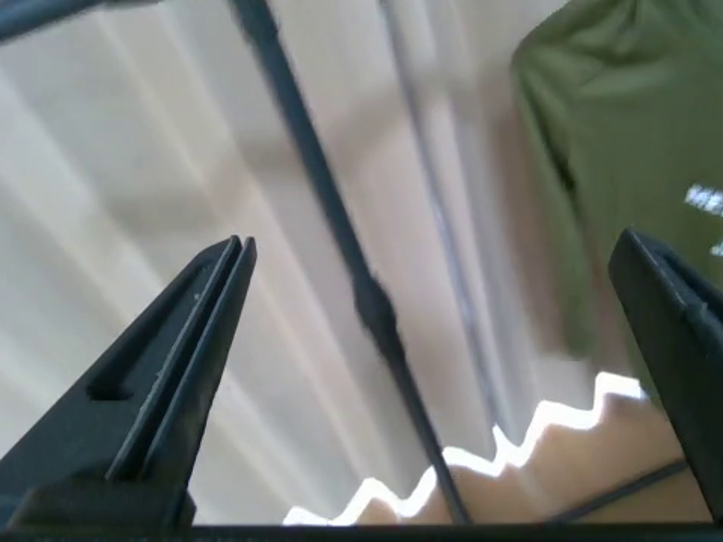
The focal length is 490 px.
1. Which has the lower depth value, the spot at pixel (17,253) or the spot at pixel (377,392)? Reply in plain English.
The spot at pixel (17,253) is closer to the camera.
2. Which has the lower depth value, the spot at pixel (369,503) or the spot at pixel (674,124)? Reply in plain English.
The spot at pixel (674,124) is closer to the camera.
3. Which has the lower depth value, the spot at pixel (237,222) or the spot at pixel (214,484)? Reply in plain English.
The spot at pixel (237,222) is closer to the camera.
